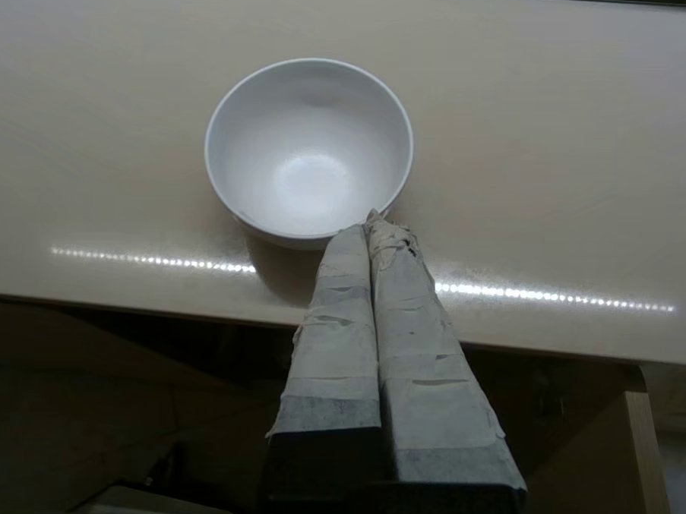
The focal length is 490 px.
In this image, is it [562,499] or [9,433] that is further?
[9,433]

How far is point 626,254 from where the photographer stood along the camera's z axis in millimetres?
326

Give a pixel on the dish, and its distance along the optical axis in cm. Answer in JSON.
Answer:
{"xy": [304, 151], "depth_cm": 32.8}

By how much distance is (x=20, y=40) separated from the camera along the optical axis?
0.383 metres

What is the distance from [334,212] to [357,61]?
0.142 metres

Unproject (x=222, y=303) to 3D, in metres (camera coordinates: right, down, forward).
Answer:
(-0.077, 0.030, 0.310)

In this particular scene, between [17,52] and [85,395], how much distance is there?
1.061m

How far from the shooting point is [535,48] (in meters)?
0.387

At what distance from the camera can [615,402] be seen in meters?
0.346

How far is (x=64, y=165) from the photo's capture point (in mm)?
344

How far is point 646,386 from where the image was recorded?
13.32 inches

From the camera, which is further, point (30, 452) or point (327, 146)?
point (30, 452)

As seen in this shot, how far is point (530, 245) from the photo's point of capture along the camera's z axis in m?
0.327

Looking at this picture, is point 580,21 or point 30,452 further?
point 30,452

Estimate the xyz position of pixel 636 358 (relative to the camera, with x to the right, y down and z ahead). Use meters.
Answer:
(0.178, 0.062, 0.301)

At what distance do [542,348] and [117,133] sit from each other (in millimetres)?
326

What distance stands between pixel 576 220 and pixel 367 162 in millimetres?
147

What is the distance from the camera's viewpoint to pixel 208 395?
3.987 ft
